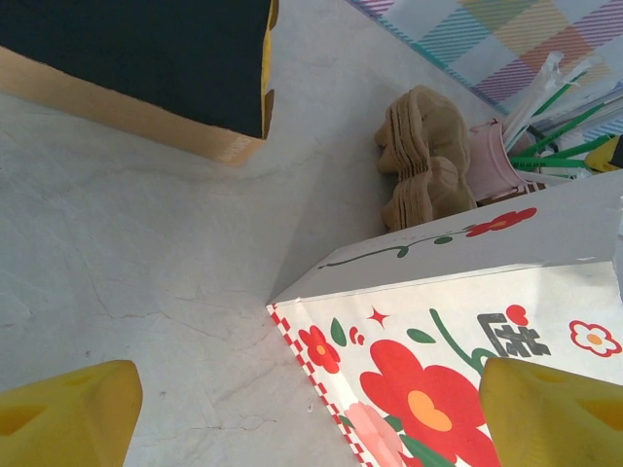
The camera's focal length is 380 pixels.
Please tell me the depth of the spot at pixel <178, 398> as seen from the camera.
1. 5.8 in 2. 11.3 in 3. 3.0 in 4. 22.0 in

2.

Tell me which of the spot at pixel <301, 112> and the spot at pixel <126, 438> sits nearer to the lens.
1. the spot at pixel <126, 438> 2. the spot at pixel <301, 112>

1.

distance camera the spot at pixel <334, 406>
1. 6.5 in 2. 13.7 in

2.

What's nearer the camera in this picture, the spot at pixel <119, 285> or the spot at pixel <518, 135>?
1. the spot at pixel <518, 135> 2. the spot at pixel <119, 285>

2.

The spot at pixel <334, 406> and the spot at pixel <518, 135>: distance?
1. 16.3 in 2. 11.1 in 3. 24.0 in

1.

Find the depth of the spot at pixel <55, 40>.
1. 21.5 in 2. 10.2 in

2.

